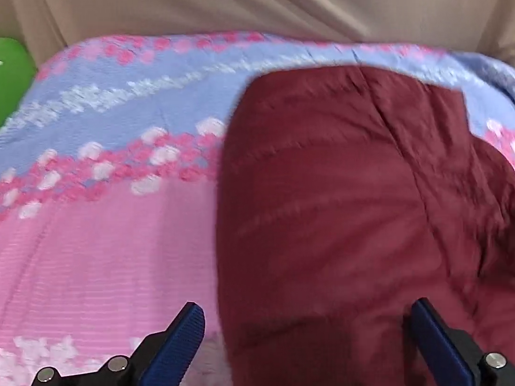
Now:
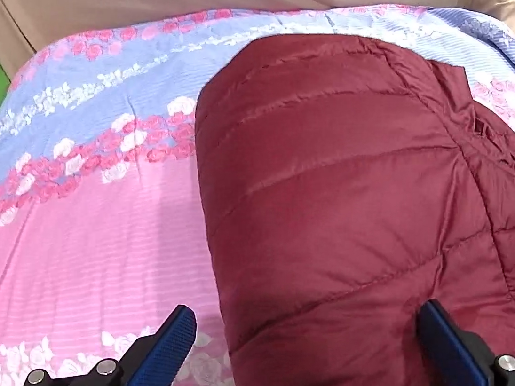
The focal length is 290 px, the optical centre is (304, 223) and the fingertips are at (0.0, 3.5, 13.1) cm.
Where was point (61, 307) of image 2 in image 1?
[88, 308]
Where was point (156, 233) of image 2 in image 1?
[184, 249]
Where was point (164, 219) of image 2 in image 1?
[192, 235]
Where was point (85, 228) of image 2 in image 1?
[115, 235]
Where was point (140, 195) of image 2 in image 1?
[171, 211]
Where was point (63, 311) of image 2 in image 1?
[90, 312]
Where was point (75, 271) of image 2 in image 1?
[103, 275]
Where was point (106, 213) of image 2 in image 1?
[137, 224]
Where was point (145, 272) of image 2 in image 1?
[170, 284]
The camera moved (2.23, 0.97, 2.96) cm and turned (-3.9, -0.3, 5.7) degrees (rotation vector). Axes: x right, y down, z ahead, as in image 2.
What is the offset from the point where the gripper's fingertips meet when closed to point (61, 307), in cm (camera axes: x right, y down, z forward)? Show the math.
Same point in image 1: (88, 308)
Lens distortion: too large to triangulate
Depth ≈ 17.0 cm
Right of the camera ≈ -20.2 cm
Down from the camera ≈ 7.0 cm
Offset = (right, down, depth) − fingertips = (-20.2, 7.0, 17.0) − (0.0, 3.5, 13.1) = (-20.2, 3.5, 3.9) cm
Between the fingers? no
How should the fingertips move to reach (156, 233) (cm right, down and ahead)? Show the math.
Same point in image 1: (184, 249)
Lens distortion: too large to triangulate
Depth ≈ 22.0 cm
Right of the camera ≈ -12.4 cm
Down from the camera ≈ 0.9 cm
Offset = (right, down, depth) − fingertips = (-12.4, 0.9, 22.0) − (0.0, 3.5, 13.1) = (-12.4, -2.6, 8.9) cm
Between the fingers? no
